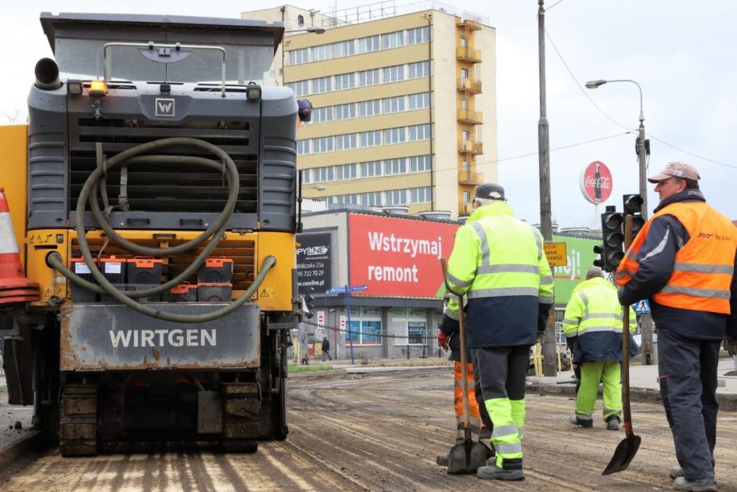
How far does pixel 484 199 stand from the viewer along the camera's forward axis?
8.36 metres

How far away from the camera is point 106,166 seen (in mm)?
9317

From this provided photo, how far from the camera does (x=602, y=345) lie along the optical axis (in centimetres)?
1243

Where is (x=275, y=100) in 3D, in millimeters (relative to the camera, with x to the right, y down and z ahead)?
(-782, -1228, 9624)

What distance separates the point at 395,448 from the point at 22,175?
3.95m

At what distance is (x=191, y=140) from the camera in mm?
9419

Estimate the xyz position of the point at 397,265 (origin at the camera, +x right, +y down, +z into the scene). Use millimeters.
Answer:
(1565, 1044, 60776)

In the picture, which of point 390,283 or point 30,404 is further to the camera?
point 390,283

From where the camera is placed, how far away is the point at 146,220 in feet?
31.2

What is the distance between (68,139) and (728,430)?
751 centimetres

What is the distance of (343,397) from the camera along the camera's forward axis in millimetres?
20206

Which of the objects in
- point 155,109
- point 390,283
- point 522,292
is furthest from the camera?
point 390,283

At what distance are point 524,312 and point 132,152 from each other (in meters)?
3.56

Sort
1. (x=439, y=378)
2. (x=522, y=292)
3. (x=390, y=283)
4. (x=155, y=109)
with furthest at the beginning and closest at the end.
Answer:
(x=390, y=283)
(x=439, y=378)
(x=155, y=109)
(x=522, y=292)

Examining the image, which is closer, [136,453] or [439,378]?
[136,453]

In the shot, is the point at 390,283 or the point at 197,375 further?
the point at 390,283

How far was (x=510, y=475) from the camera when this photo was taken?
7.59 meters

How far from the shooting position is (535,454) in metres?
9.51

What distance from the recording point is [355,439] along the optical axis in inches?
432

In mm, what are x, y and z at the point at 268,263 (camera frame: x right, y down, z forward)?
(-836, 151, 9555)

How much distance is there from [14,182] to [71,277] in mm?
1091

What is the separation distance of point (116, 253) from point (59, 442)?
181cm

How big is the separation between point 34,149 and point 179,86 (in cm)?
131
